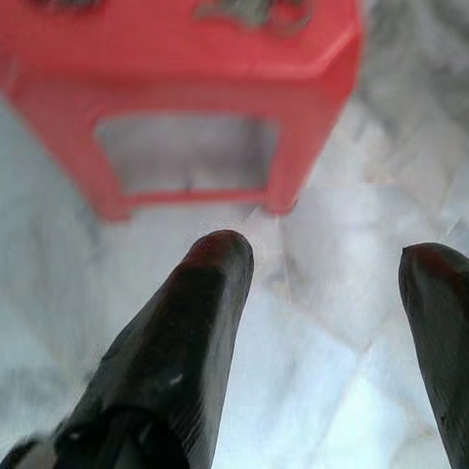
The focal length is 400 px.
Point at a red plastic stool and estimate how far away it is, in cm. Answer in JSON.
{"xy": [72, 70], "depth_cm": 25.3}
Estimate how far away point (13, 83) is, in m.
0.265
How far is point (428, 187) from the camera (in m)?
0.804
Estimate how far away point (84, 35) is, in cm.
24.6
